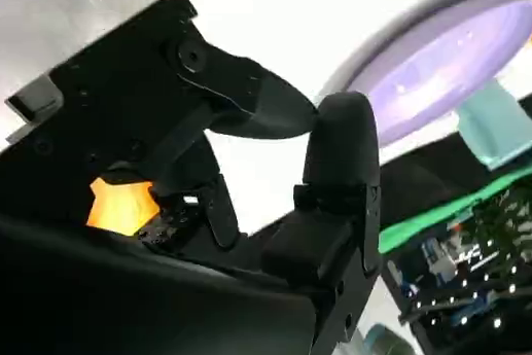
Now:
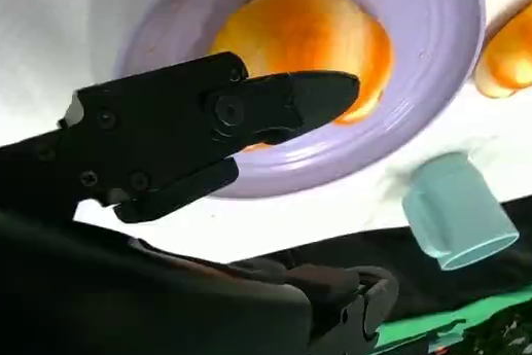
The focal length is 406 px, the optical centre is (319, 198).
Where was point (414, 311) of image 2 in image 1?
[442, 199]
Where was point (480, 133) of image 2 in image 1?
[510, 63]
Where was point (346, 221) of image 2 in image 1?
[405, 144]
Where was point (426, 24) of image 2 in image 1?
[498, 24]
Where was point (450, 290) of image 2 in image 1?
[469, 177]
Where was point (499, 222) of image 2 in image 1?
[529, 129]
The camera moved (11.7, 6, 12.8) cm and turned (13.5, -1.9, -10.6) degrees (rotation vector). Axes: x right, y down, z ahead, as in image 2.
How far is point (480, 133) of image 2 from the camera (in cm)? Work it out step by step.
Same point in image 1: (510, 63)
Lens distortion: small
Corrected for the turn = (510, 63) rotated by (-13.5, 1.9, 10.6) degrees = (531, 199)
Disparity in y = 199 − 133 = 66 px
Pixels from centre = 199 − 198 = 1 px
Depth = (focal length × move down − pixels from centre × move ahead) ÷ disparity = (406 × 6 − 1 × 12.8) ÷ 66 = (2436 − 12.8) ÷ 66 = 2423.2 ÷ 66 = 36.7 cm
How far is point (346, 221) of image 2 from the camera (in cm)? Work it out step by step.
Same point in image 1: (405, 144)
Lens distortion: small
Corrected for the turn = (405, 144) rotated by (-13.5, 1.9, 10.6) degrees = (419, 258)
Disparity in x = 419 − 346 = 73 px
Pixels from centre = 419 − 319 = 100 px
Depth = (focal length × move right − pixels from centre × move ahead) ÷ disparity = (406 × 11.7 − 100 × 12.8) ÷ 73 = (4750.2 − 1280) ÷ 73 = 3470.2 ÷ 73 = 47.5 cm
